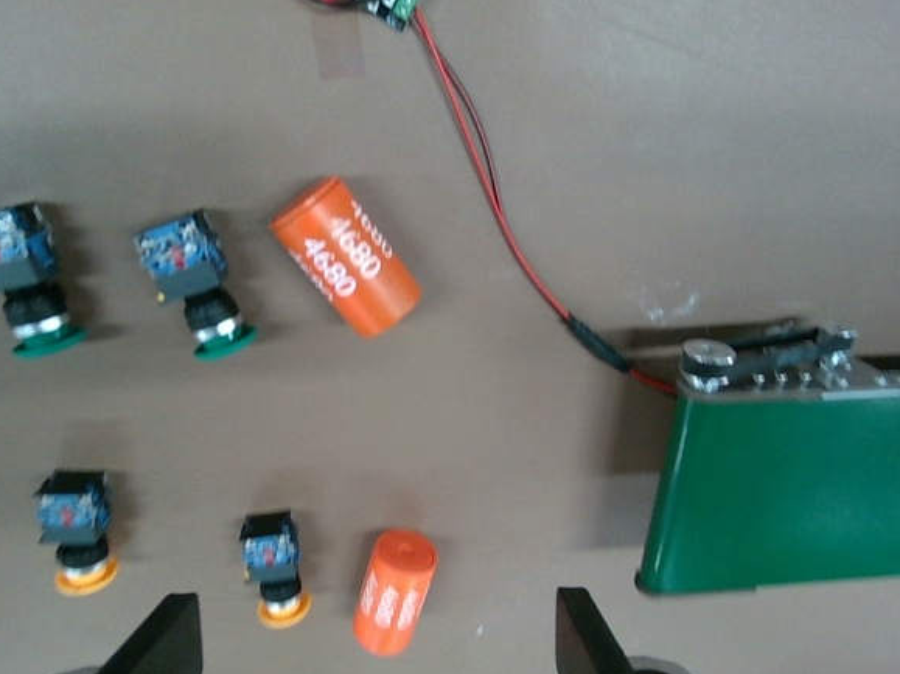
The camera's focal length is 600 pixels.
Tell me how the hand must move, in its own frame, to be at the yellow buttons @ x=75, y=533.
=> 21.2 cm to the left / 5.8 cm down / 21.6 cm forward
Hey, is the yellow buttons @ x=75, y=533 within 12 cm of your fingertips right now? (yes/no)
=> No
